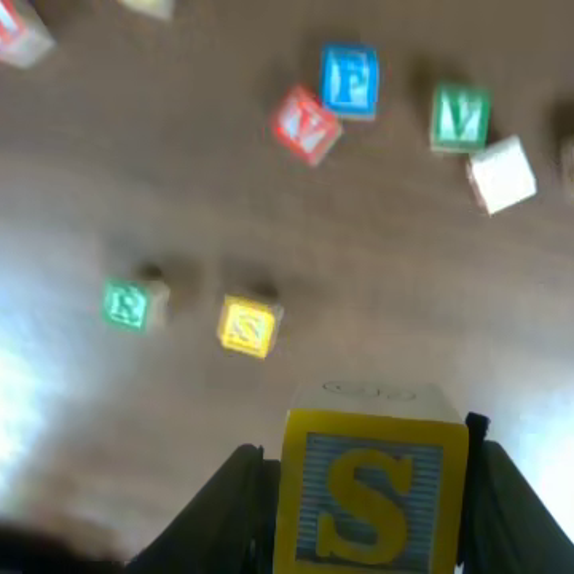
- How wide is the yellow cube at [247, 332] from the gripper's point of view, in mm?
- Something like 37 mm.
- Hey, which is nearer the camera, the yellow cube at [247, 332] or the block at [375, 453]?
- The block, by the look of it.
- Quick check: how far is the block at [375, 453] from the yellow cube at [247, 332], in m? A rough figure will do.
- Just about 0.28 m.
